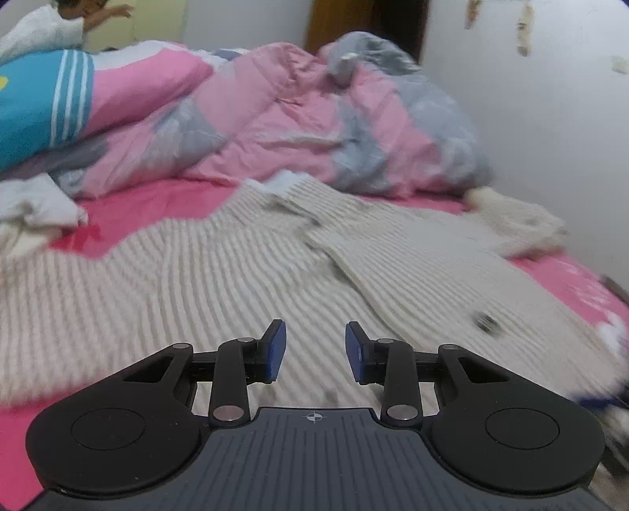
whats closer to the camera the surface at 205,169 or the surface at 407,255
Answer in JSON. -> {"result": "surface at 407,255"}
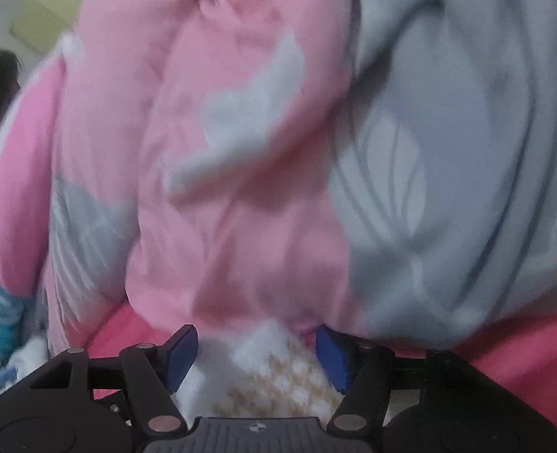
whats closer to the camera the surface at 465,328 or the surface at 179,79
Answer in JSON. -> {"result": "surface at 465,328"}
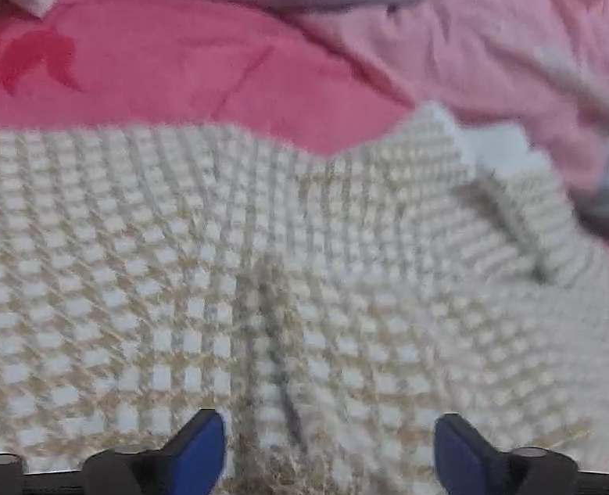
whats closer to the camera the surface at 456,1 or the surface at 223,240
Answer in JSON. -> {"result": "surface at 223,240"}
